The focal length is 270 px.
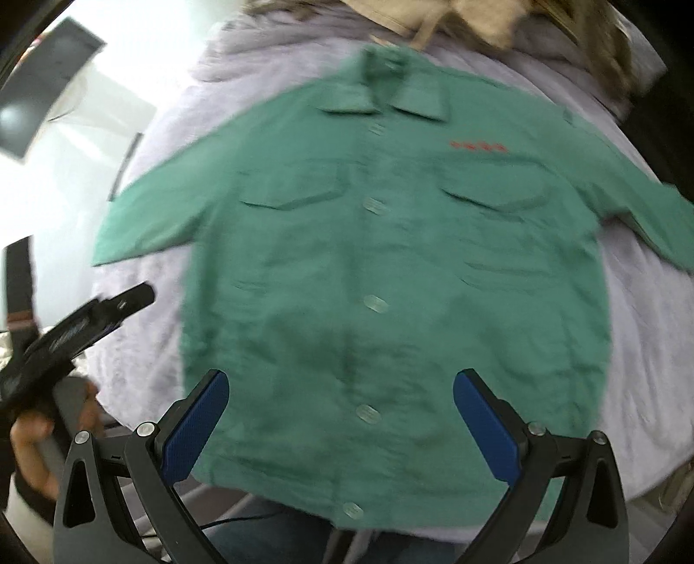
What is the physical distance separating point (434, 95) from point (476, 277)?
26.8cm

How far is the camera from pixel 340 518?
203mm

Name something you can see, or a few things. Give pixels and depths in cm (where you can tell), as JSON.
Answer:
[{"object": "pale lilac fuzzy blanket", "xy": [143, 347], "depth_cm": 34.4}, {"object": "green button-up shirt", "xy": [390, 269], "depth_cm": 26.2}, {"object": "dark panel", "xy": [39, 100]}]

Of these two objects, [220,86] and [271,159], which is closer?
[271,159]

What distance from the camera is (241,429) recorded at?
0.263 metres

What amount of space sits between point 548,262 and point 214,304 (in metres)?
0.386

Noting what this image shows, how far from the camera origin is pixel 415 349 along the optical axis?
239mm

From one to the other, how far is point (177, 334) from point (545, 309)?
0.458m

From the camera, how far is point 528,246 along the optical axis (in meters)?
0.231

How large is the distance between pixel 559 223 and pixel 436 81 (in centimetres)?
26.5

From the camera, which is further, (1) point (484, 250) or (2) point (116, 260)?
(2) point (116, 260)

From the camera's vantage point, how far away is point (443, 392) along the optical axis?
0.226 m

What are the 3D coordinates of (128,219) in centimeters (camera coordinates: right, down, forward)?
(-42.5, -15.5, 39.3)

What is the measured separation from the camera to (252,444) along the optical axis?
255 millimetres

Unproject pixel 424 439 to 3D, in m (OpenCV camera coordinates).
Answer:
(0.079, 0.135, 0.219)

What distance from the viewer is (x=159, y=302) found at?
34.9cm

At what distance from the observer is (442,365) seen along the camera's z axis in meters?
0.231

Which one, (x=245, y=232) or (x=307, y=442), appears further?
(x=245, y=232)
